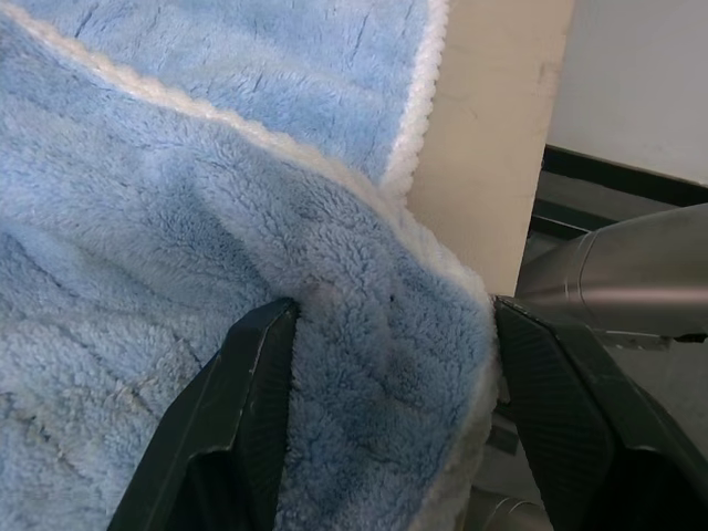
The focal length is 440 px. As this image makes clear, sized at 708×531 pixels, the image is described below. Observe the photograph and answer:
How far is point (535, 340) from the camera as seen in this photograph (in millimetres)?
83

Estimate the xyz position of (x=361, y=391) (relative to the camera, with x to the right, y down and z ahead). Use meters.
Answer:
(0.002, 0.025, 0.087)

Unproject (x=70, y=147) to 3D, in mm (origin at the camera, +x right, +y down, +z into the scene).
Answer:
(-63, -27, 95)

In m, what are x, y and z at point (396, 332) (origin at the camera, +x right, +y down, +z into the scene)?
(0.009, 0.014, 0.093)

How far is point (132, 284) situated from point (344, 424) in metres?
0.054

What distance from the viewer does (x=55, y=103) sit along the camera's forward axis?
99mm

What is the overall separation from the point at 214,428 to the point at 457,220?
2.97 inches

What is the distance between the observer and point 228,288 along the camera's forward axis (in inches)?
3.70

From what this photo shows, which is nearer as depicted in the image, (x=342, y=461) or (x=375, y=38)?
(x=342, y=461)

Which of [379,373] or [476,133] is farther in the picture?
[476,133]

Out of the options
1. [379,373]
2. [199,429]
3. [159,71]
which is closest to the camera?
[199,429]

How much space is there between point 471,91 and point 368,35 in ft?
0.118

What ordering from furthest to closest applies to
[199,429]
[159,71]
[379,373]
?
[159,71]
[379,373]
[199,429]

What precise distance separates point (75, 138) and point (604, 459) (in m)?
0.118

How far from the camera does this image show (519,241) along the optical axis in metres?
0.109

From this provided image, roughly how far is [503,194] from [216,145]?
7.4 cm

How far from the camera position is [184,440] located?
6.1 cm

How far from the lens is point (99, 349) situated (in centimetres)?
8.7

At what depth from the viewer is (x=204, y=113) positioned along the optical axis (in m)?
0.100

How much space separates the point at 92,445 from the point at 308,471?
0.039 metres

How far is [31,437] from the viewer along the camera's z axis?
77 mm

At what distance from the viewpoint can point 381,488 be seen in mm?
84
